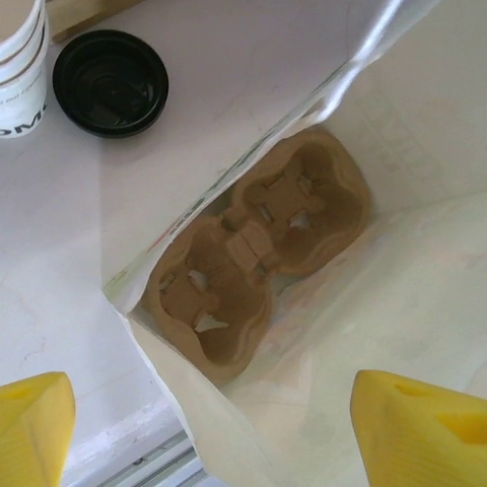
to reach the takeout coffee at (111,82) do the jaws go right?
No.
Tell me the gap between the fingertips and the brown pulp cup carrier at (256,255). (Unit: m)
0.234m.
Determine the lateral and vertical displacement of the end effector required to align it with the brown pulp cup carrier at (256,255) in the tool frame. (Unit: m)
0.038m right, 0.077m down.
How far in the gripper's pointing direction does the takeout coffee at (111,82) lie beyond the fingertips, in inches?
11.3in.
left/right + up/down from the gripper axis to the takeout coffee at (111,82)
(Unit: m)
0.082m left, 0.049m up.
